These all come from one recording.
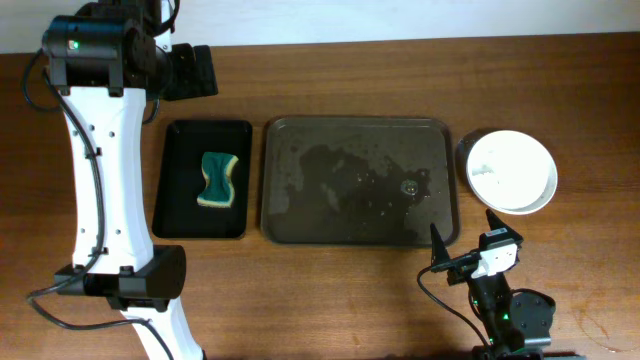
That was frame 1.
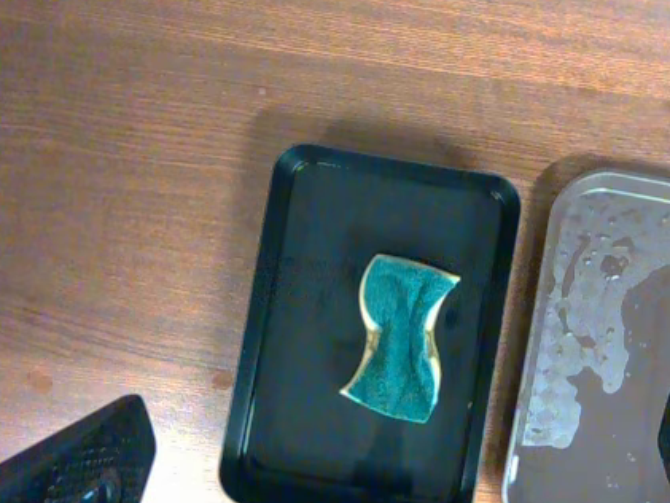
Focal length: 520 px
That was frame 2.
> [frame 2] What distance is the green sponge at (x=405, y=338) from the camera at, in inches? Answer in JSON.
{"estimate_in": 15.4}
